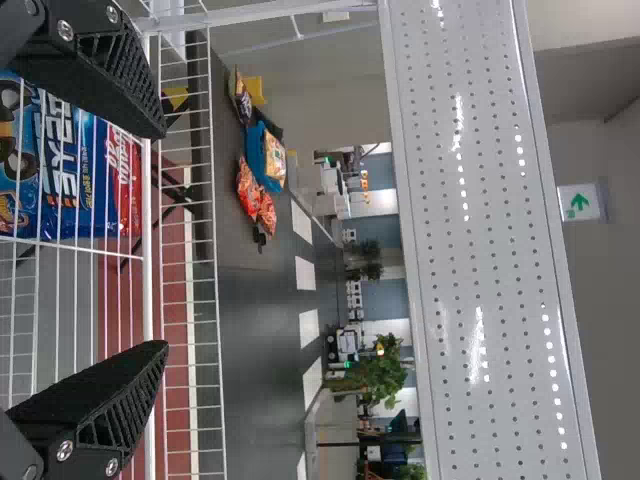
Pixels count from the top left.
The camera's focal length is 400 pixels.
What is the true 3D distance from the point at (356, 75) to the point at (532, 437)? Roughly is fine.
62 in.

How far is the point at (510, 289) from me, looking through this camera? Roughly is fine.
18 in.

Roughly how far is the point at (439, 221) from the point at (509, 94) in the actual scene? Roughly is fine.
8 in.

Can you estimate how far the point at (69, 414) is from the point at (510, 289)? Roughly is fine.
18 in.

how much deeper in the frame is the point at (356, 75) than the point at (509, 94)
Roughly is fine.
47 in.

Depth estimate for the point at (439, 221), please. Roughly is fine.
19 in.

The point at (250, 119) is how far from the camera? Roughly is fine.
66 in.

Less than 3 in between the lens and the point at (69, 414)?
No.

